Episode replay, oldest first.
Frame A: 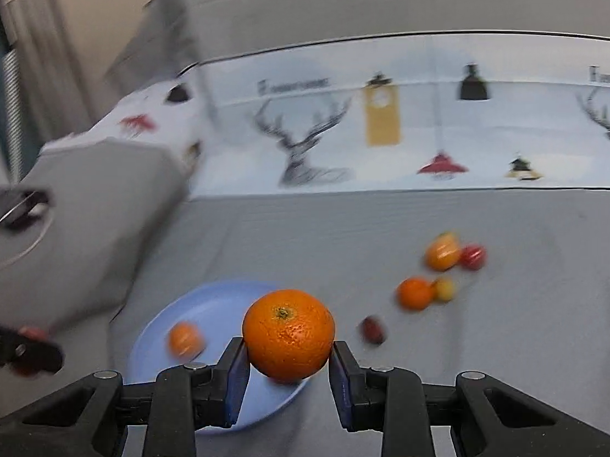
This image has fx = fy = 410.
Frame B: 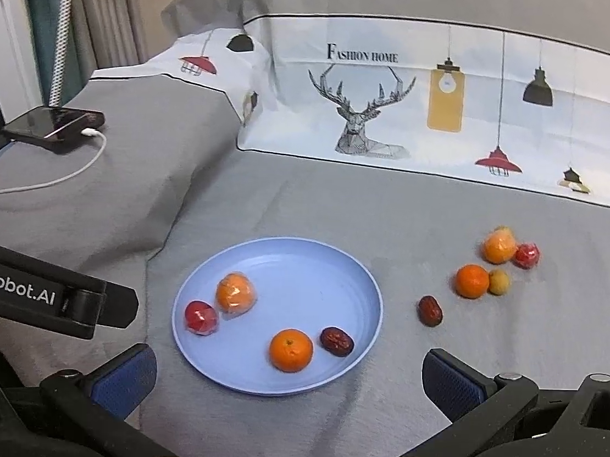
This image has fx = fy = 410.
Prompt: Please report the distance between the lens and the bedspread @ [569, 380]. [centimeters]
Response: Depth: 30.9 cm.

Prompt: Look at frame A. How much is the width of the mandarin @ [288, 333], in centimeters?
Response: The mandarin @ [288, 333]: about 3.1 cm.

